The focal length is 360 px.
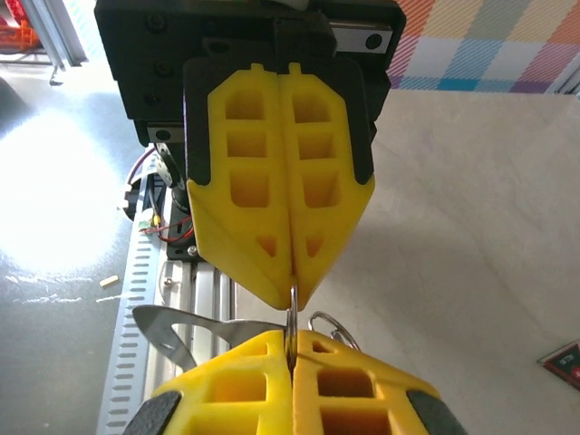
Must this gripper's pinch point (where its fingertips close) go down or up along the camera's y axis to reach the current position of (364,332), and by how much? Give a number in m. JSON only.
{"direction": "down", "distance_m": 0.103}

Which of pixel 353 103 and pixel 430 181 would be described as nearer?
pixel 353 103

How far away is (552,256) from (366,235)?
277mm

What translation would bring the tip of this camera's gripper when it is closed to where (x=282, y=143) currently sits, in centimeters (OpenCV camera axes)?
(-0.2, -5.6, 0.4)

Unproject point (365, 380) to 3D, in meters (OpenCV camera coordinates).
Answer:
(0.016, 0.032, 0.070)

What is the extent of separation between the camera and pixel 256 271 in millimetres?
91

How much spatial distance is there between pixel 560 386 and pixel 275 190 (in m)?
0.51

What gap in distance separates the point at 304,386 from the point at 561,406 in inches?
19.68

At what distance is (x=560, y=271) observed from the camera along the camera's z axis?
504 mm

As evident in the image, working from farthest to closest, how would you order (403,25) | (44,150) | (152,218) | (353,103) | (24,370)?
1. (44,150)
2. (152,218)
3. (24,370)
4. (403,25)
5. (353,103)

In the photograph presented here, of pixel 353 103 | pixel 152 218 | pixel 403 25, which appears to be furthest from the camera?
pixel 152 218

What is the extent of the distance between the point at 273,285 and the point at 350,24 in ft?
0.31

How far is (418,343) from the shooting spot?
1.416 ft

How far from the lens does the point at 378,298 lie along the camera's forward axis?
45.7 cm

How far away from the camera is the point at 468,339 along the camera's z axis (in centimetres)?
44.0

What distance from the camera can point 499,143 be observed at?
63.6cm

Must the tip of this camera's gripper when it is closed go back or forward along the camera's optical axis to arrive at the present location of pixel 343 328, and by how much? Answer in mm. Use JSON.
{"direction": "forward", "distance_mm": 324}

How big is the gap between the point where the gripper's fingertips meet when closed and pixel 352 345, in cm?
35.8

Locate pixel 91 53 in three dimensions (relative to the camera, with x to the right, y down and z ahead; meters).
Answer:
(-0.352, -0.299, 0.640)

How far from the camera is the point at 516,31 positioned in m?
0.67

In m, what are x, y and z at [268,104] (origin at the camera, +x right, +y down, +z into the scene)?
(-0.005, -0.032, 0.098)

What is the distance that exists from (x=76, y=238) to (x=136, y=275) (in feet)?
0.32

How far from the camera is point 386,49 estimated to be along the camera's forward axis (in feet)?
0.43

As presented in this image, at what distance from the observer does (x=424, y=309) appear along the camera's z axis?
455 millimetres

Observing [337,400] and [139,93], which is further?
[139,93]

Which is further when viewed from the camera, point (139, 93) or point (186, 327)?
point (186, 327)

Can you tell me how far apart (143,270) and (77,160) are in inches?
8.48
